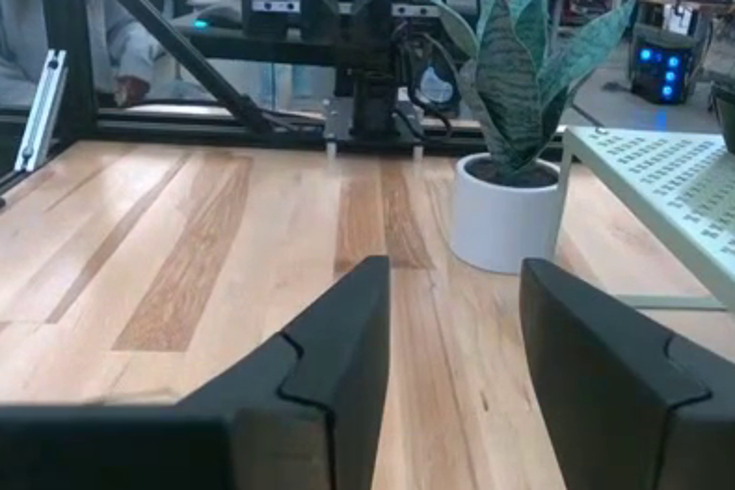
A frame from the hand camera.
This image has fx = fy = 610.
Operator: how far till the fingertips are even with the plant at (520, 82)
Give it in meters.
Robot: 0.339 meters.
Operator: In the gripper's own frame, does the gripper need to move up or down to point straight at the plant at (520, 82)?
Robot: Down.
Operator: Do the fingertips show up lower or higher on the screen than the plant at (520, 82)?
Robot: Lower.
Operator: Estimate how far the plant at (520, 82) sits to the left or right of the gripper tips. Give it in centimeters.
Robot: Right by 7.5 centimeters.
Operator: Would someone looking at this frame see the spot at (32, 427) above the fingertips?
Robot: No.
